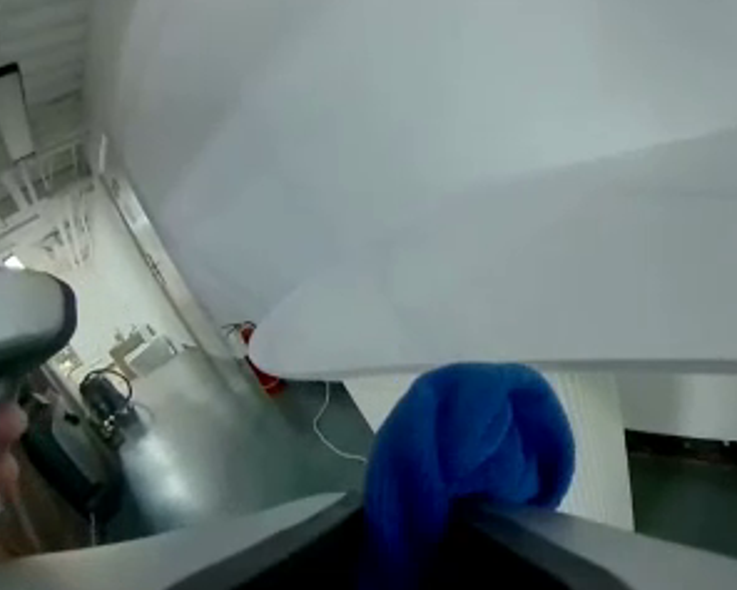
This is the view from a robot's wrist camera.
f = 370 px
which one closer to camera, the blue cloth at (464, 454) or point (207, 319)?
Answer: blue cloth at (464, 454)
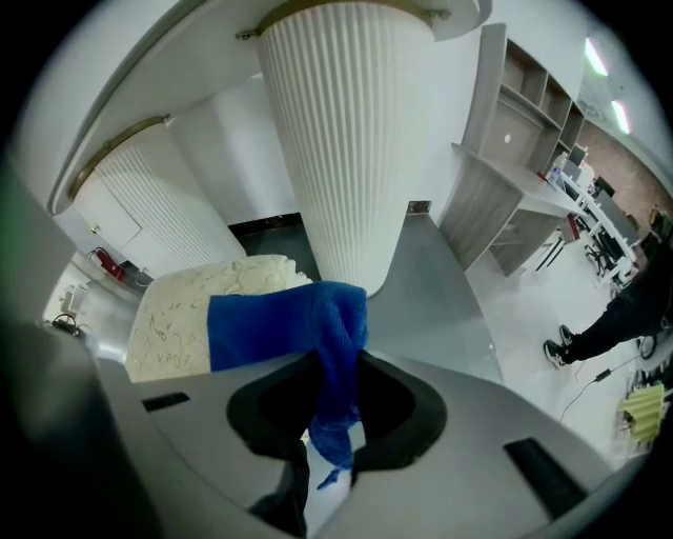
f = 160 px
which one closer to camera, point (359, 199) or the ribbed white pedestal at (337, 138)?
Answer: ribbed white pedestal at (337, 138)
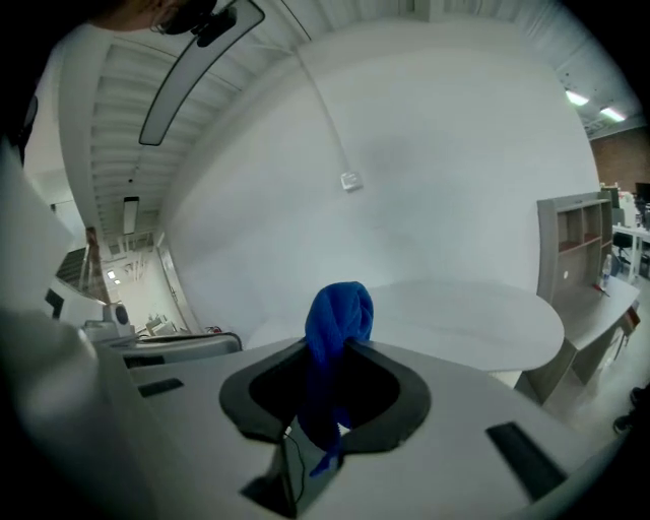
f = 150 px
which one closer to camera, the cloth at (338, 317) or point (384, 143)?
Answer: cloth at (338, 317)
